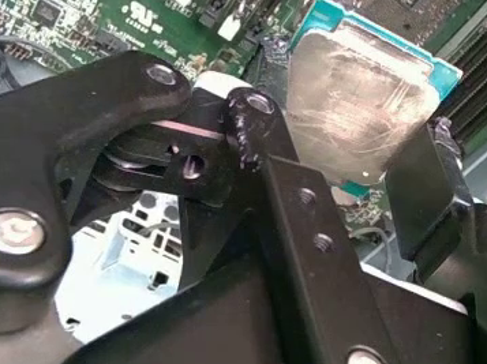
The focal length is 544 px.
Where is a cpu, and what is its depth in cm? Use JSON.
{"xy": [359, 96], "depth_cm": 14.4}
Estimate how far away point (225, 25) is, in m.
0.239
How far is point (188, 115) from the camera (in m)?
0.108
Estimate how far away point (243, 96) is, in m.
0.114
